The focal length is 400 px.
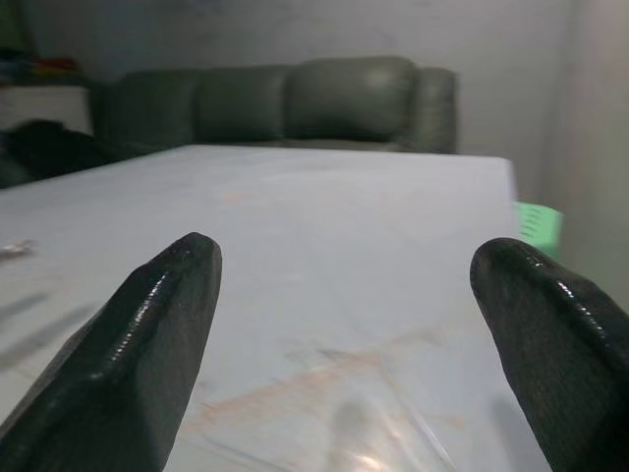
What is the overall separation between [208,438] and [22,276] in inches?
10.97

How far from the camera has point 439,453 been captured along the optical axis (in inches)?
6.92

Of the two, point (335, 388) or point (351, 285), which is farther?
point (351, 285)

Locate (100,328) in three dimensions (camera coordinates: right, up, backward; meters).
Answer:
(-0.033, -0.015, -0.061)

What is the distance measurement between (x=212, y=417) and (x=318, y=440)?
2.11 inches

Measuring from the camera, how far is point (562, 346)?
67mm

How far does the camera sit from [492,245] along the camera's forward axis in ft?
0.313

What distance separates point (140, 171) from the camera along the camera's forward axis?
83.0cm

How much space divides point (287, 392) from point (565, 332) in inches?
6.65

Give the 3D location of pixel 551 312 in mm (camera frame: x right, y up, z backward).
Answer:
(42, -14, -70)

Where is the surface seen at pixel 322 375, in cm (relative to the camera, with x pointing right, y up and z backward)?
(0.5, -7.9, -22.3)

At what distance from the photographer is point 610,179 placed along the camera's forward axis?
82.4 cm

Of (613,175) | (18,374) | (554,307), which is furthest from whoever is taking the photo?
(613,175)

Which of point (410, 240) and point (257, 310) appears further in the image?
point (410, 240)

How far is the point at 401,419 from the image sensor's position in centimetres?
19.4

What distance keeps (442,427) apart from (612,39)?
3.641 ft

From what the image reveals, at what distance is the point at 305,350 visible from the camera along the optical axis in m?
0.244

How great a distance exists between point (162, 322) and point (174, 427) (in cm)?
2.2

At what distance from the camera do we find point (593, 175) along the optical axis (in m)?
0.914

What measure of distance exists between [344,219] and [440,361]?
0.866 feet

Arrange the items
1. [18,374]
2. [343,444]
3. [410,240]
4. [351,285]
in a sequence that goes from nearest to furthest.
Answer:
1. [343,444]
2. [18,374]
3. [351,285]
4. [410,240]

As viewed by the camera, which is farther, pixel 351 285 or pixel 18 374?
pixel 351 285

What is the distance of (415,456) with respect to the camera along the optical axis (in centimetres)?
17.5
